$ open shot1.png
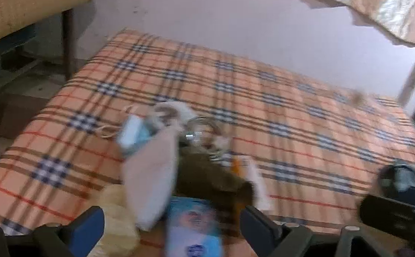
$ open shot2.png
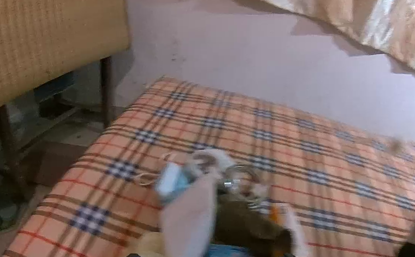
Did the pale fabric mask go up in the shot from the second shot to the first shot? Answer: yes
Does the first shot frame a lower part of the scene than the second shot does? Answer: yes
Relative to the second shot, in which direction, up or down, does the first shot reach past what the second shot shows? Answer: down
